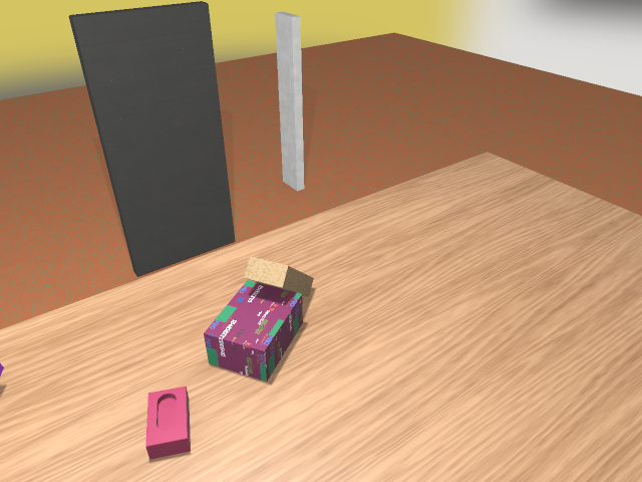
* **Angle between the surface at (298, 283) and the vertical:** 0 deg
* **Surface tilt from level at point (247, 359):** 90 deg
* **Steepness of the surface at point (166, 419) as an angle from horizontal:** 0 deg
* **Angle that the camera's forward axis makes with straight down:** 56 deg
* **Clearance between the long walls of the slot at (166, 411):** 0.7 inches
